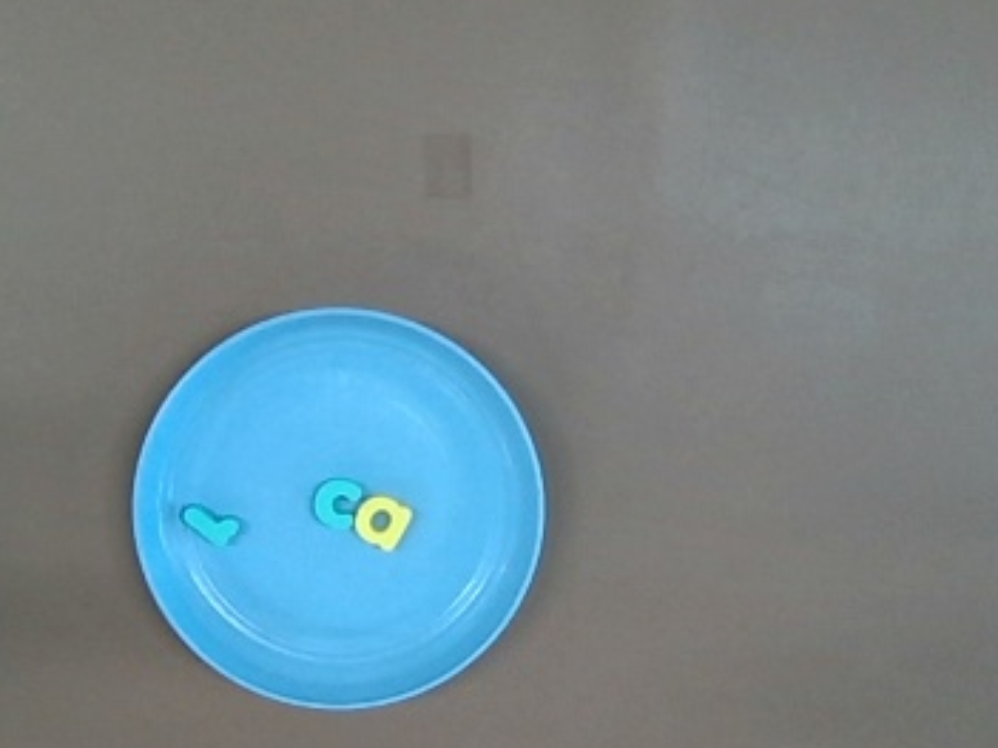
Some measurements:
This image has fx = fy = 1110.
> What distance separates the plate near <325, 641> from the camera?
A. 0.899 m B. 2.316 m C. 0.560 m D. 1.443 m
C. 0.560 m
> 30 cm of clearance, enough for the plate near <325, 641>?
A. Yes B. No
A. Yes
